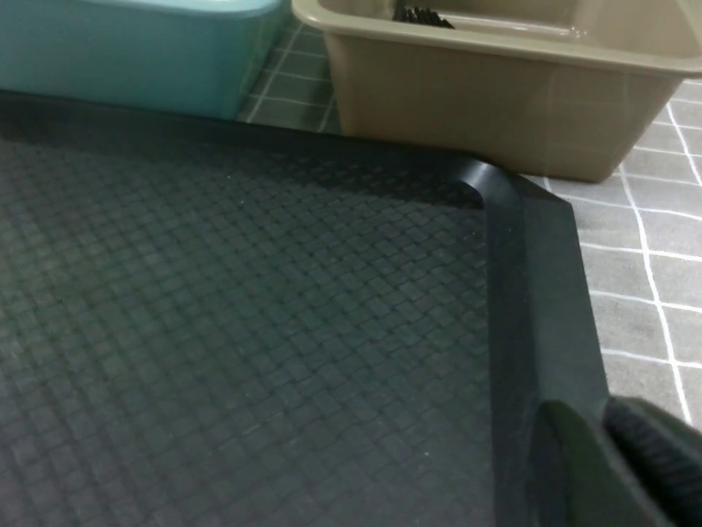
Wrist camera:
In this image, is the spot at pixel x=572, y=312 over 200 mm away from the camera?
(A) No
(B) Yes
(B)
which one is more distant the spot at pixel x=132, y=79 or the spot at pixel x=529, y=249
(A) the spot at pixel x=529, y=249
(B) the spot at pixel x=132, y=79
(B)
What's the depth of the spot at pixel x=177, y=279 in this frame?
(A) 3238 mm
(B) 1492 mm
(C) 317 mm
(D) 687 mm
(C)
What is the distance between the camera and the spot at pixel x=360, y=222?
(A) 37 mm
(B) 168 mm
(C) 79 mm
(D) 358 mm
(D)
